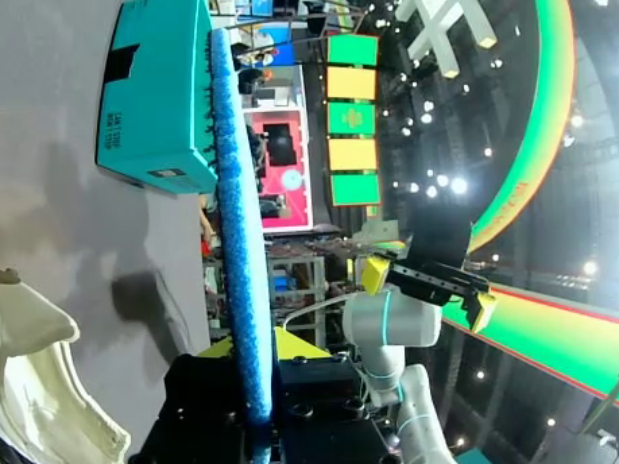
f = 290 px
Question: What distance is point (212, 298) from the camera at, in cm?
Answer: about 243 centimeters

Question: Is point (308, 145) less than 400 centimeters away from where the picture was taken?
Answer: no

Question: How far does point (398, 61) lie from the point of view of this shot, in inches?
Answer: about 238 inches

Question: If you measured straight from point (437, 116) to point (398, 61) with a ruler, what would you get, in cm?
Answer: about 194 centimeters

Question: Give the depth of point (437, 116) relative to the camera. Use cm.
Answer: about 546 centimeters

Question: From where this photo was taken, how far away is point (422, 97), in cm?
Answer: about 573 centimeters

